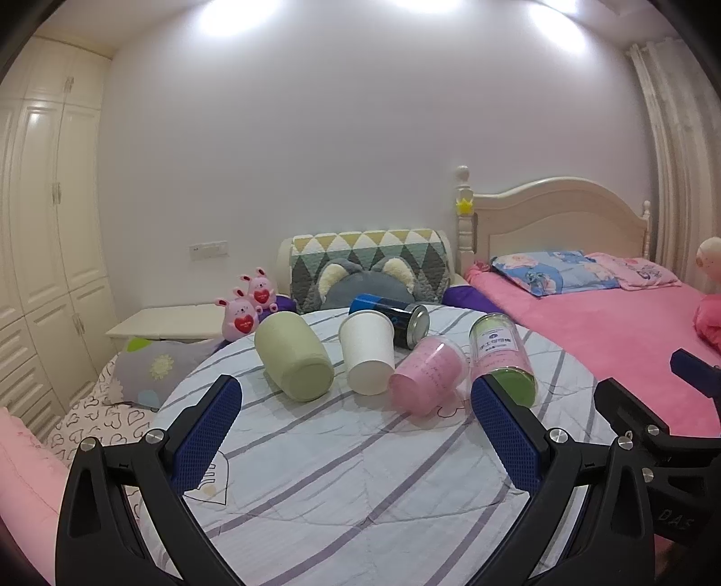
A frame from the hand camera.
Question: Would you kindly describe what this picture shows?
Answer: A black gripper with blue pads reaches towards several cups and cans on a striped cloth-covered surface in a bedroom, with a pink-covered bed, cushions and white cupboards around it.

Question: depth of the pink translucent cup at (428, 376)
Roughly is fine.
Answer: 0.25 metres

Question: How far into the scene is the striped cloth-covered round table at (342, 473), counting from the camera? Roughly is fine.
Answer: 0.19 metres

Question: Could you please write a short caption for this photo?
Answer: A gripper faces a group of cups and cans in a bedroom.

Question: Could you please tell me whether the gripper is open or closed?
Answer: It is open.

